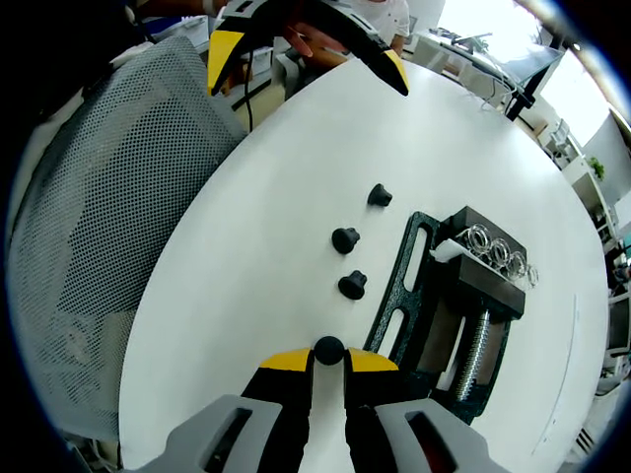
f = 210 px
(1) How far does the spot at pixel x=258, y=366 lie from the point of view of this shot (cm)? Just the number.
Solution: 12.0
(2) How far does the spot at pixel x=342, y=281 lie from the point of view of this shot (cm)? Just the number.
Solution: 13.7
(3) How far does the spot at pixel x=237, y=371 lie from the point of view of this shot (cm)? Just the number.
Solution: 11.7
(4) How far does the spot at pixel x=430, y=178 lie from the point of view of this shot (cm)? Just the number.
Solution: 18.2
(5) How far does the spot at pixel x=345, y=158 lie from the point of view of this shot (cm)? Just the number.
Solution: 18.2
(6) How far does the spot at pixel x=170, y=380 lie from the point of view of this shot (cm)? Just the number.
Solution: 10.6
